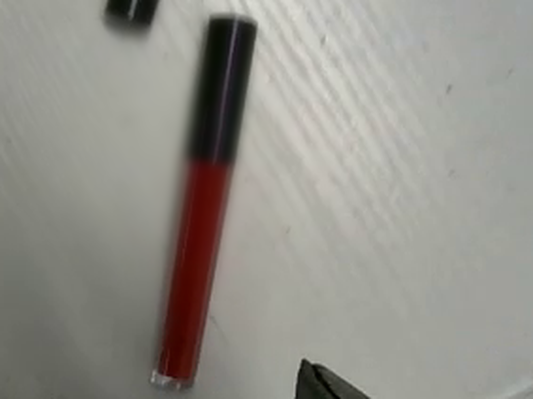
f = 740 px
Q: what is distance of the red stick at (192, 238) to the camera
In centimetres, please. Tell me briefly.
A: 20.5 cm.
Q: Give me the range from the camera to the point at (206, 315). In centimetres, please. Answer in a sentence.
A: That's 21.2 cm.
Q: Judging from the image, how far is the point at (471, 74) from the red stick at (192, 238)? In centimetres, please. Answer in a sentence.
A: I'd say 9.1 cm.
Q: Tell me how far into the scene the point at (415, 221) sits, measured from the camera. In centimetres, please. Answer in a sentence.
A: Its depth is about 22.3 cm.
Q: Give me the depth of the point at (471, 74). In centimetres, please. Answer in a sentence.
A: Its depth is about 22.2 cm.
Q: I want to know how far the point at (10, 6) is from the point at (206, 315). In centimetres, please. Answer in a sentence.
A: I'd say 10.2 cm.
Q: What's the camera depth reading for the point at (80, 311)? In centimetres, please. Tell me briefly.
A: Maybe 21.0 cm.
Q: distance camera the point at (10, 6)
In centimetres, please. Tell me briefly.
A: 20.2 cm from the camera.
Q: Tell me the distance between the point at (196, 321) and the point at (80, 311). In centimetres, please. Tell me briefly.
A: Estimated: 3.5 cm.
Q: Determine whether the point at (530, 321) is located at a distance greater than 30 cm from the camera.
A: no
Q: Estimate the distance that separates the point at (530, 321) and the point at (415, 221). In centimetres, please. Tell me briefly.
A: About 4.7 cm apart.
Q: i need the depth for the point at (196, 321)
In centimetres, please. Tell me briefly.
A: 20.9 cm, roughly.
